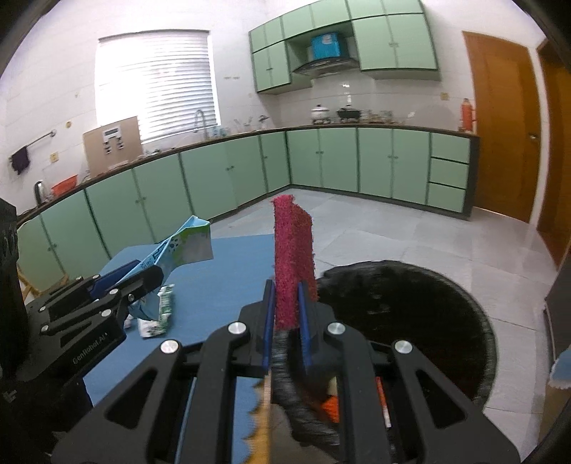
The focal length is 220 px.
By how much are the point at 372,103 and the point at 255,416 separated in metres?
2.723

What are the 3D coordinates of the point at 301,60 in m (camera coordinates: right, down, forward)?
(0.188, -2.218, 2.162)

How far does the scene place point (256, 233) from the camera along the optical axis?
1.734m

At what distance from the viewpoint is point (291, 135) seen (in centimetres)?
241.4

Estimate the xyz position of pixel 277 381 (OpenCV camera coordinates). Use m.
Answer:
(-0.011, 0.172, 0.213)

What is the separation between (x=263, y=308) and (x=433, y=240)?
1630 millimetres

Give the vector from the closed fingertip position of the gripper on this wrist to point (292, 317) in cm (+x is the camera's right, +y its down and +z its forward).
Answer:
(0.1, 0.5, -2.7)

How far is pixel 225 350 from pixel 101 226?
1.814m

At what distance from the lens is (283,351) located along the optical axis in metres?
0.251

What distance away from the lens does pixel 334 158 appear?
2181 mm

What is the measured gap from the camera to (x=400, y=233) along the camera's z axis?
4.820ft

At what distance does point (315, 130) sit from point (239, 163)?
889mm

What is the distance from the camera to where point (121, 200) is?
1.317 meters

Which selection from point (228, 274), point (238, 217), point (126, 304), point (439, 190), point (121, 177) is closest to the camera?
point (126, 304)

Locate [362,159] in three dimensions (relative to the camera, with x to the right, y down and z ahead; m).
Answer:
(0.738, -0.727, 1.983)

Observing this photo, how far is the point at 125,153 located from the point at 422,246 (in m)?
2.416

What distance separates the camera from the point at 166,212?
165.0cm

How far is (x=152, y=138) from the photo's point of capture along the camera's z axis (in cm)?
177.7

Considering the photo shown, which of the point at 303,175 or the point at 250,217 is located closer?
the point at 250,217

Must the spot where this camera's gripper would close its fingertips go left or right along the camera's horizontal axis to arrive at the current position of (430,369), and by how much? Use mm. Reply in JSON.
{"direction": "right", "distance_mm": 44}

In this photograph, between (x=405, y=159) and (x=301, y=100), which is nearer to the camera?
(x=405, y=159)

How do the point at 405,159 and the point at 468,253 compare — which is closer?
the point at 468,253

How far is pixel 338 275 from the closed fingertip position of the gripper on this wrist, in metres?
0.259

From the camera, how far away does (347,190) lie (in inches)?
88.67

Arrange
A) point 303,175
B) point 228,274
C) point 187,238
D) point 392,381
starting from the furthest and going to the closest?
point 303,175, point 228,274, point 187,238, point 392,381

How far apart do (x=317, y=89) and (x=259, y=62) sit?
879 mm

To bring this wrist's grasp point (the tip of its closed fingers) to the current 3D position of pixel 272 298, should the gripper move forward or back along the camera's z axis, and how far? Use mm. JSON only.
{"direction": "back", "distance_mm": 33}
